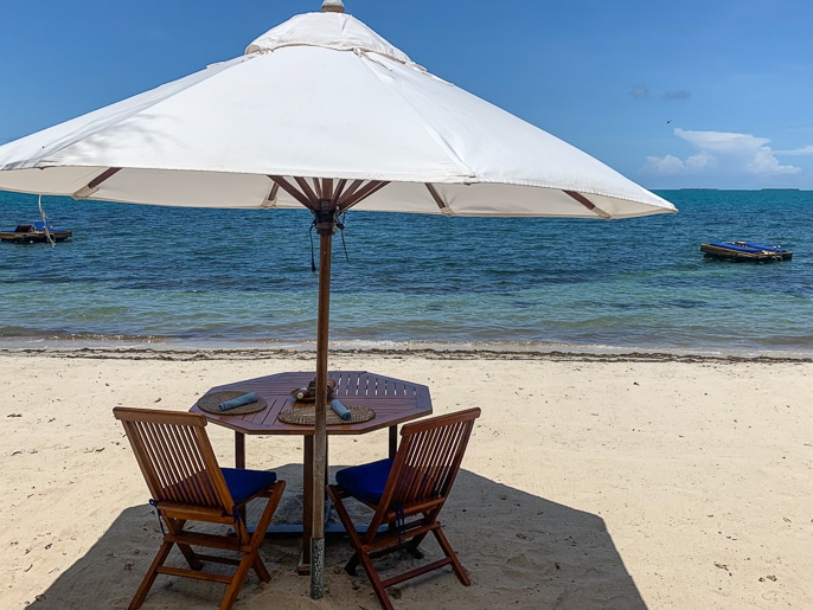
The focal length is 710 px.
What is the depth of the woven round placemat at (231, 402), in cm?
389.6
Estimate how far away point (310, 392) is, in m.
4.020
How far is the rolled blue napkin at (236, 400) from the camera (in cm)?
384.4
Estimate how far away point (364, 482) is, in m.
3.678
